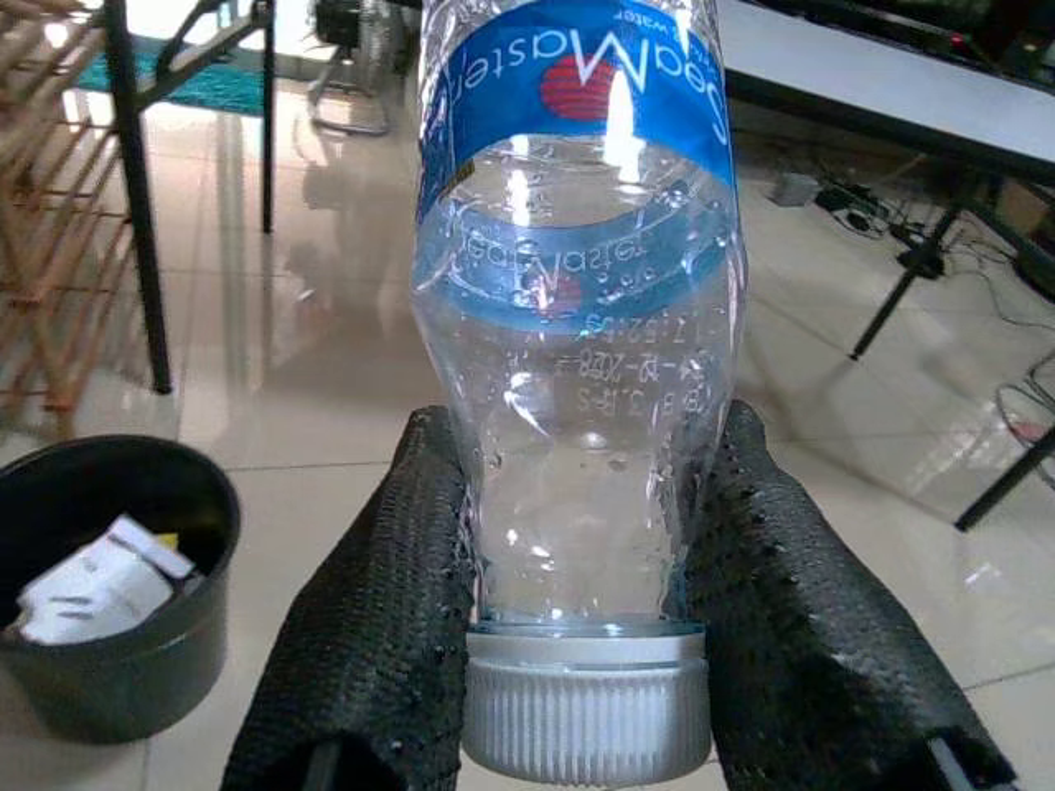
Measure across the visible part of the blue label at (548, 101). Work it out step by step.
Physical size: about 4.1 cm
Edge pixels: (425, 116), (720, 82)
Apparent size = sqrt((720 - 425)^2 + (116 - 82)^2) = 297 px
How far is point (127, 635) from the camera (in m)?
0.569
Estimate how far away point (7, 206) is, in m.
0.722
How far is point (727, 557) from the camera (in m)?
0.071
